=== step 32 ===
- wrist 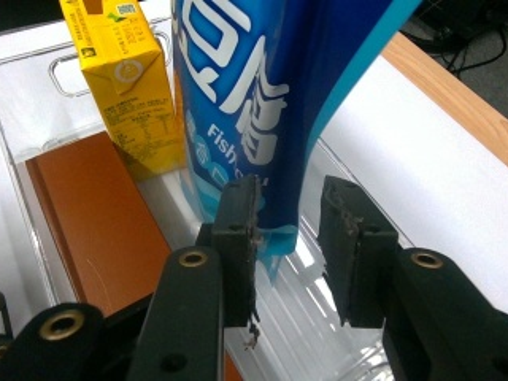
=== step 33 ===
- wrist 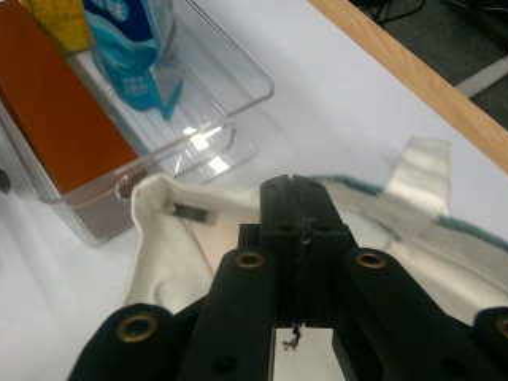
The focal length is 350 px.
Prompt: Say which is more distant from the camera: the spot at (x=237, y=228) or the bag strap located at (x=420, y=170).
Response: The spot at (x=237, y=228).

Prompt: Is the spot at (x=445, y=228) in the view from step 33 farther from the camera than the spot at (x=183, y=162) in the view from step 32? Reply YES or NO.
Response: NO.

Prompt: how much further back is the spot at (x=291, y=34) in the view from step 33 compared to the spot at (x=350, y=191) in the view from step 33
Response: 22.1 cm.

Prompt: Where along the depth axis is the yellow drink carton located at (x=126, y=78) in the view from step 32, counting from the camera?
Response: 18.1 cm.

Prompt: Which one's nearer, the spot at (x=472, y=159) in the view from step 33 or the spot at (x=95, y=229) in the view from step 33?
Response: The spot at (x=95, y=229) in the view from step 33.

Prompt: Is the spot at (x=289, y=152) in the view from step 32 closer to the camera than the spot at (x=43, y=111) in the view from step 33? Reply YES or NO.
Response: YES.

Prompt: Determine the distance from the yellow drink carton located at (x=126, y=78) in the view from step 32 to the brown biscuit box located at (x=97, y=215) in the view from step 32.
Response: 7.3 cm.

